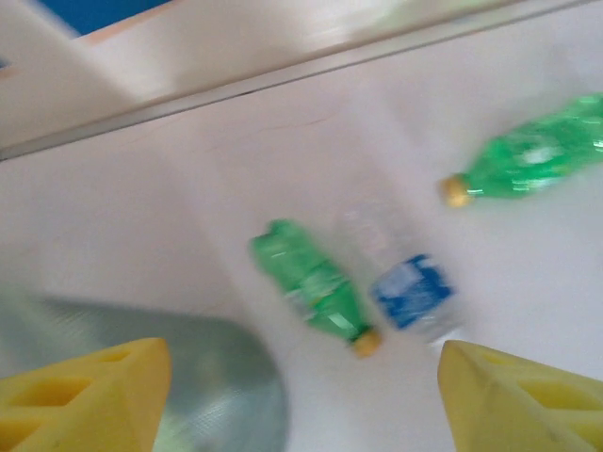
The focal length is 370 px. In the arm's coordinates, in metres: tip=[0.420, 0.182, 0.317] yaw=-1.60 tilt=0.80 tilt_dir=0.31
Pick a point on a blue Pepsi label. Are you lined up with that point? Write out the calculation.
Blue Pepsi label: at (413, 287)
Going straight down, the gripper lands at: (400, 337)
Offset right in the image ≈ 0.018 m
Offset up in the image ≈ 0.042 m
Image right, in the arm's axes = (cos(yaw), sin(yaw)) = (cos(-1.60), sin(-1.60)) = (-0.029, -1.000)
Image up, in the arm's axes = (-sin(yaw), cos(yaw)) = (1.000, -0.029)
Move = offset right × image right + offset up × image up = 0.018 × (-0.029, -1.000) + 0.042 × (1.000, -0.029) = (0.041, -0.019) m
New position = tip + move = (0.420, 0.182) + (0.041, -0.019) = (0.461, 0.163) m
Length of the move = √(0.041² + (-0.019)²) = 0.045 m
Lined up (within 0.02 m)? 0.045 ≥ 0.02, so no
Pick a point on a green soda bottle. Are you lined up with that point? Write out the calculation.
Green soda bottle: at (529, 159)
Going straight down, the gripper lands at: (400, 337)
Offset right in the image ≈ 0.120 m
Offset up in the image ≈ 0.147 m
Image right, in the arm's axes = (cos(yaw), sin(yaw)) = (cos(-1.60), sin(-1.60)) = (-0.029, -1.000)
Image up, in the arm's axes = (-sin(yaw), cos(yaw)) = (1.000, -0.029)
Move = offset right × image right + offset up × image up = 0.120 × (-0.029, -1.000) + 0.147 × (1.000, -0.029) = (0.144, -0.124) m
New position = tip + move = (0.420, 0.182) + (0.144, -0.124) = (0.564, 0.058) m
Length of the move = √(0.144² + (-0.124)²) = 0.190 m
Lined up (within 0.02 m)? 0.190 ≥ 0.02, so no
